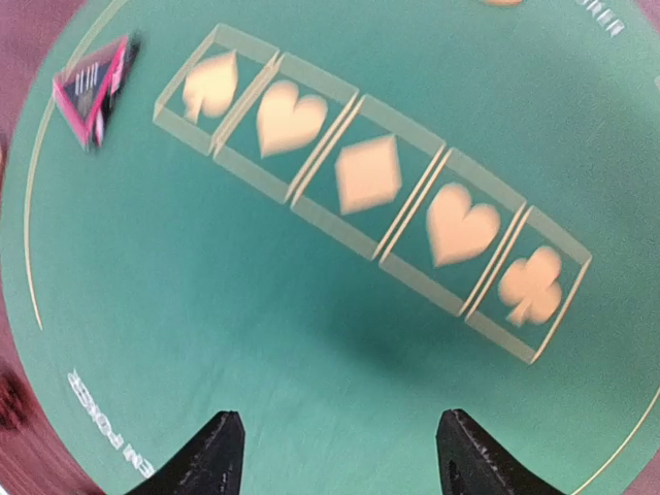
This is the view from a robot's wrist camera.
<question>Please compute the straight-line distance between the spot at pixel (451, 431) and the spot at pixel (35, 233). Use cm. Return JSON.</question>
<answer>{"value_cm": 22.9}</answer>
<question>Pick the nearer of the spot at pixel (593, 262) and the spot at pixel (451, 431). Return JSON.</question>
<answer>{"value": "spot at pixel (451, 431)"}</answer>
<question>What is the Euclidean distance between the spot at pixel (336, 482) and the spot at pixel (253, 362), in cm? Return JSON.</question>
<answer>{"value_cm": 7.1}</answer>
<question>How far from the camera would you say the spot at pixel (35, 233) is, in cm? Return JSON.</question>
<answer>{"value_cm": 15.6}</answer>
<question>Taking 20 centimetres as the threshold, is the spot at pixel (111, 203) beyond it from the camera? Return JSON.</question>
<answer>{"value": false}</answer>
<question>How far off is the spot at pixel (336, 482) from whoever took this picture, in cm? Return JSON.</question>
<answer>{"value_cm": 13.9}</answer>
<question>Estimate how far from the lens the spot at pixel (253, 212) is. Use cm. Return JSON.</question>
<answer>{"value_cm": 14.8}</answer>
